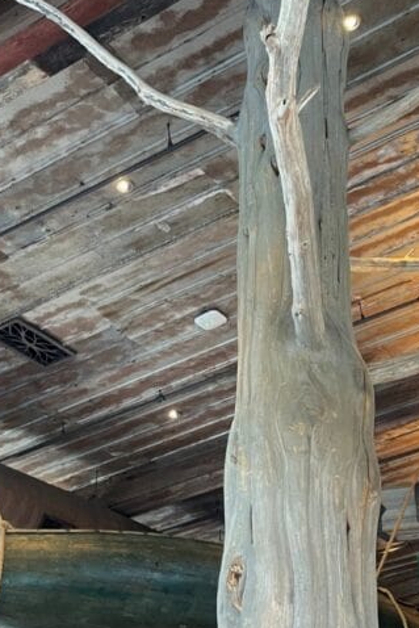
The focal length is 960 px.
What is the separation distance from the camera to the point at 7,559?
297 cm

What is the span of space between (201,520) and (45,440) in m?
2.08

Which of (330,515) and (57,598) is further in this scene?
(57,598)

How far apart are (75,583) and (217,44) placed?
2118mm

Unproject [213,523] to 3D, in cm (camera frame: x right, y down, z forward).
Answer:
(3, 176, 813)

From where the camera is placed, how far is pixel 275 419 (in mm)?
2045

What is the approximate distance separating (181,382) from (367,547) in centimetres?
413

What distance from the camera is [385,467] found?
25.9 feet

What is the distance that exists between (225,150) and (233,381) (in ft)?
6.70

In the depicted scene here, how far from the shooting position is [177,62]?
3863 millimetres

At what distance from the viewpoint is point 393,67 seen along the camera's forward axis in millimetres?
4029

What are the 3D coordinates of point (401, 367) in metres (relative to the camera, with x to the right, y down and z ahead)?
(0.46, 0.13, 2.33)

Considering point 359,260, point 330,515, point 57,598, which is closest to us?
point 330,515

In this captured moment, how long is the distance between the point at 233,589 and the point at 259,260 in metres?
0.77

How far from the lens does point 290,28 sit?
1762 mm

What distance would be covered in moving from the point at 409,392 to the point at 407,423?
2.03 ft

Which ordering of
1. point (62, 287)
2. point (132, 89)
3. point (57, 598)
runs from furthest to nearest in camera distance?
point (62, 287) > point (132, 89) > point (57, 598)

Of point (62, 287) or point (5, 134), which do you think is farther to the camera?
point (62, 287)

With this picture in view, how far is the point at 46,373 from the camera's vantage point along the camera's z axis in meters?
5.84

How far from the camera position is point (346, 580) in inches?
74.6

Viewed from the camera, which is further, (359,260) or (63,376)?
(63,376)

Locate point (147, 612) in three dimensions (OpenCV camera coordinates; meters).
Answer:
(-0.20, 0.98, 3.15)

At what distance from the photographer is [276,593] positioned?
186 centimetres
